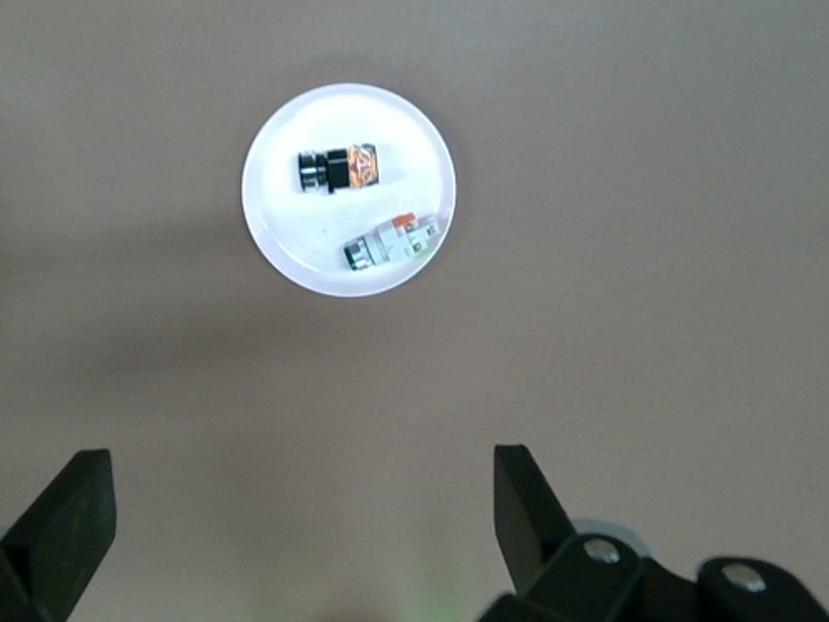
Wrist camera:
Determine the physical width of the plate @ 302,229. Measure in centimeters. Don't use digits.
eighteen centimetres
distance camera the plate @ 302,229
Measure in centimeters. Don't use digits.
fifty-eight centimetres
